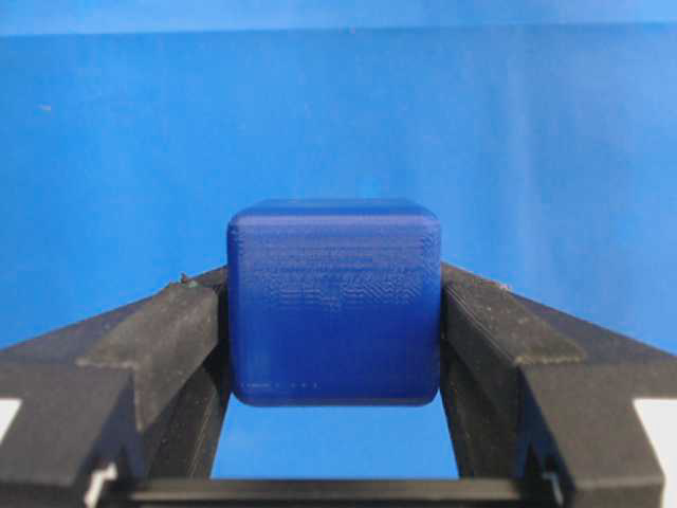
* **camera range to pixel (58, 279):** 366 mm
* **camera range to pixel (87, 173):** 365 mm
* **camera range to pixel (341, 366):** 133 mm
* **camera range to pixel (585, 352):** 97 mm
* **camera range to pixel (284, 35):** 361 mm
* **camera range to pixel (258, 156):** 366 mm
